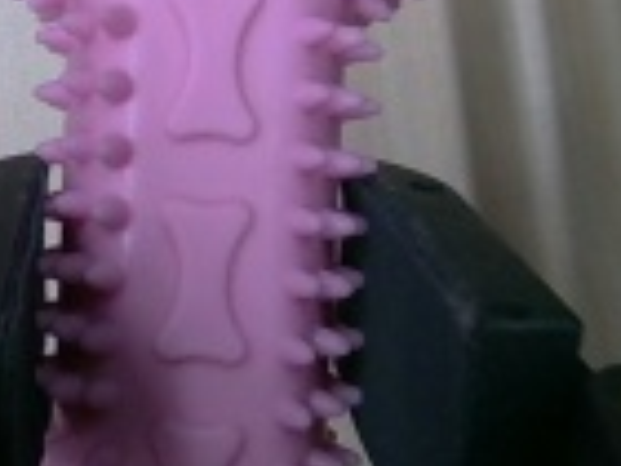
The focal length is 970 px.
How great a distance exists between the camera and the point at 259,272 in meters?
0.079

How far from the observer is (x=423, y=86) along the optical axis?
0.195 meters

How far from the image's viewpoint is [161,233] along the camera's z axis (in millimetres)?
78

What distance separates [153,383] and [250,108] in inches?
0.92

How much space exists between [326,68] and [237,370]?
0.026m

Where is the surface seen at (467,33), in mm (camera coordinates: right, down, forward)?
(29, -39, 196)

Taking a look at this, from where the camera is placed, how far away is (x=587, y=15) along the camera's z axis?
0.197 meters

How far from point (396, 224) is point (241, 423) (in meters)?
0.021

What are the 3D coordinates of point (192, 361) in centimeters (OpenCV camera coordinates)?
(-1.0, 1.0, 7.8)

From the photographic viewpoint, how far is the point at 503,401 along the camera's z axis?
7.3cm

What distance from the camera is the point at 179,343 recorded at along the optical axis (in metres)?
0.077

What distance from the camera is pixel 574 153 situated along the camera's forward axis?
196 millimetres

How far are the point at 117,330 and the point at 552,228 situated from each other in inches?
5.22

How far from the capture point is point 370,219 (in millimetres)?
86

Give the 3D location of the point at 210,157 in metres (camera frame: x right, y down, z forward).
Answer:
(-0.008, -0.006, 0.078)

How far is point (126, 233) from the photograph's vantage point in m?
0.078
